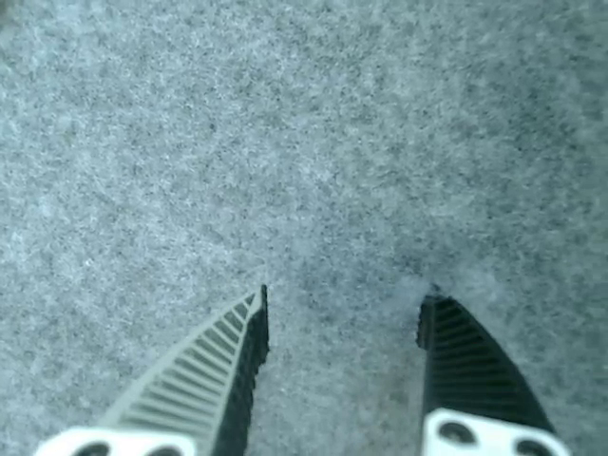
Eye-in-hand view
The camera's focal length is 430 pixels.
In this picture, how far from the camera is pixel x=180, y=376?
Looks like 3.5 in.
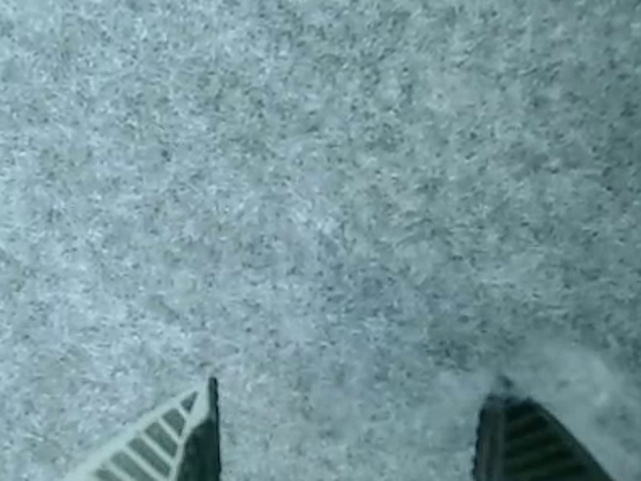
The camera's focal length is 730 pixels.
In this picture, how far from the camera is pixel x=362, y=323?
Looks like 6.7 in.
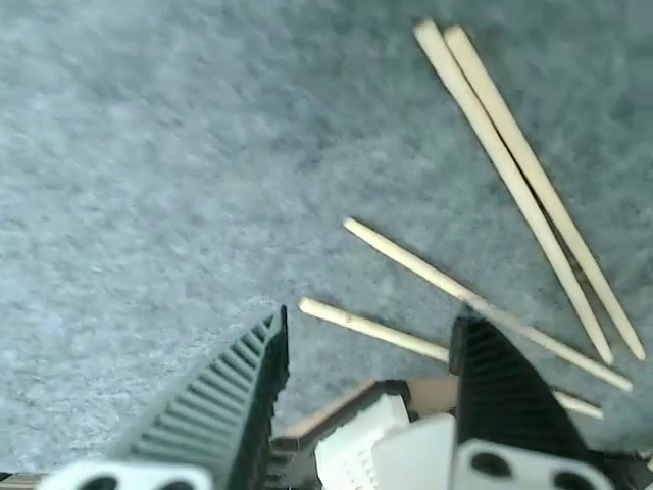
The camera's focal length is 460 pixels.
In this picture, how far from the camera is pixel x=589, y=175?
Looks like 6.5 in.
